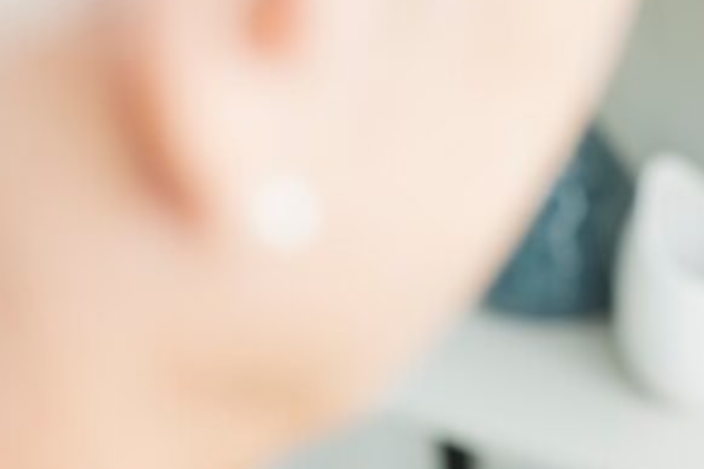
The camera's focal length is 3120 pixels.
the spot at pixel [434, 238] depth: 0.72 m
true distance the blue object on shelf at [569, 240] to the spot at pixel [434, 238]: 0.81 m
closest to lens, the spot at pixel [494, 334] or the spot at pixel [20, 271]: the spot at pixel [20, 271]
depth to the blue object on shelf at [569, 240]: 1.54 m
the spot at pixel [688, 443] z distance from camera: 1.45 m
